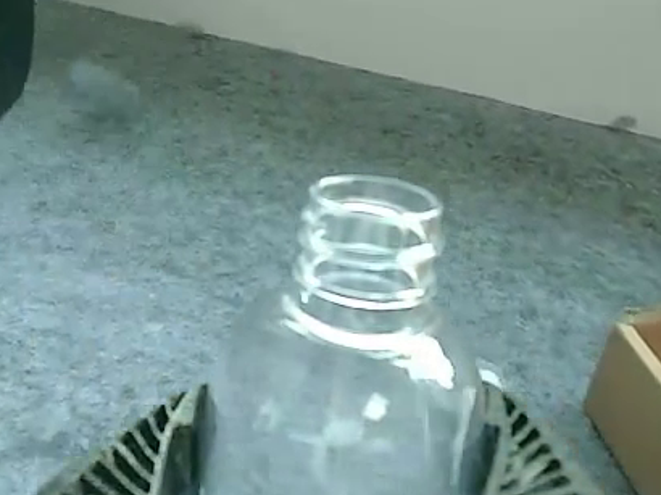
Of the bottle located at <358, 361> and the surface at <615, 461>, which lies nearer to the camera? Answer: bottle located at <358, 361>
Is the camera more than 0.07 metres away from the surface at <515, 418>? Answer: yep
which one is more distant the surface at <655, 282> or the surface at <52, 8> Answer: surface at <52, 8>
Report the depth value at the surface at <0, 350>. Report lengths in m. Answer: 0.251
